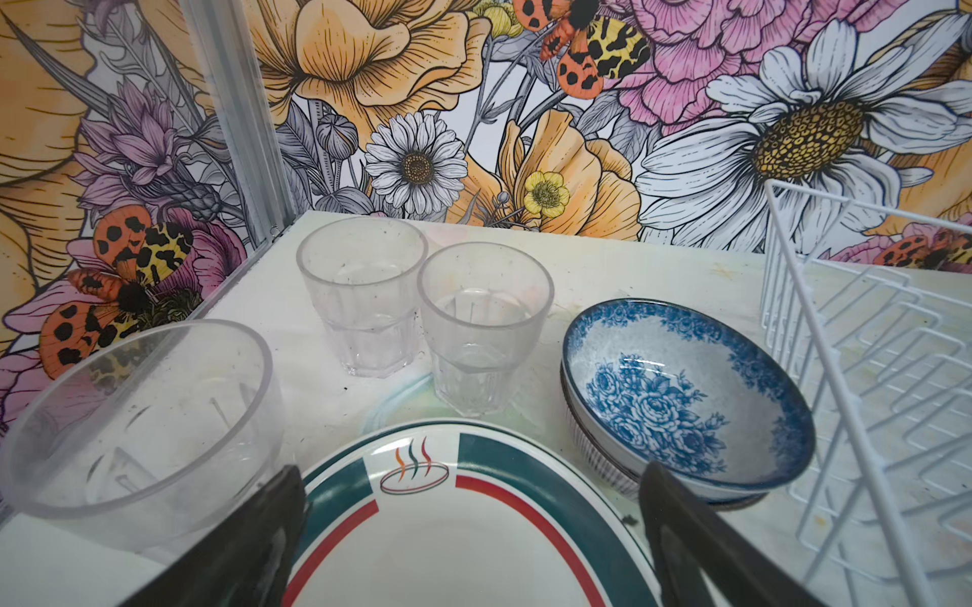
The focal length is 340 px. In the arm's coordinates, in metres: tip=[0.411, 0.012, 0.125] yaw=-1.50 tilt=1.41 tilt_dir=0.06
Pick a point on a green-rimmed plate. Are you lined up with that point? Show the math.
Green-rimmed plate: at (446, 557)
Where the gripper would land, going straight down: (458, 598)
Offset right in the image ≈ -0.006 m
Offset up in the image ≈ 0.014 m
Image right, in the arm's axes = (cos(yaw), sin(yaw)) = (cos(-1.50), sin(-1.50)) = (0.071, -0.997)
Image up, in the arm's axes = (-sin(yaw), cos(yaw)) = (0.997, 0.071)
Move = offset right × image right + offset up × image up = -0.006 × (0.071, -0.997) + 0.014 × (0.997, 0.071) = (0.014, 0.007) m
Goal = tip + move = (0.411, 0.012) + (0.014, 0.007) = (0.425, 0.019) m
Length of the move = √(0.014² + 0.007²) = 0.016 m
Lined up (within 0.02 m)? 0.016 < 0.02, so yes
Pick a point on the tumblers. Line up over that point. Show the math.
Tumblers: at (363, 294)
Where the gripper would land, going straight down: (458, 598)
Offset right in the image ≈ -0.061 m
Offset up in the image ≈ 0.117 m
Image right, in the arm's axes = (cos(yaw), sin(yaw)) = (cos(-1.50), sin(-1.50)) = (0.071, -0.997)
Image up, in the arm's axes = (-sin(yaw), cos(yaw)) = (0.997, 0.071)
Move = offset right × image right + offset up × image up = -0.061 × (0.071, -0.997) + 0.117 × (0.997, 0.071) = (0.112, 0.069) m
Goal = tip + move = (0.411, 0.012) + (0.112, 0.069) = (0.523, 0.081) m
Length of the move = √(0.112² + 0.069²) = 0.132 m
Lined up before moving (within 0.02 m)? 0.132 ≥ 0.02, so no
